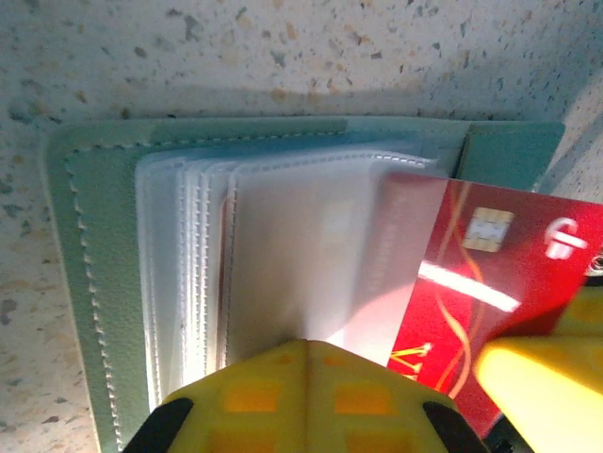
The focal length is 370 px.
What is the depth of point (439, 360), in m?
0.105
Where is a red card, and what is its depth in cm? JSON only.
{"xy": [471, 284], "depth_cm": 9.3}
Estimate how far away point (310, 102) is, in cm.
7.8
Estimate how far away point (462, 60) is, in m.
0.100
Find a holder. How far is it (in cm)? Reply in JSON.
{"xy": [94, 284], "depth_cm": 6.5}
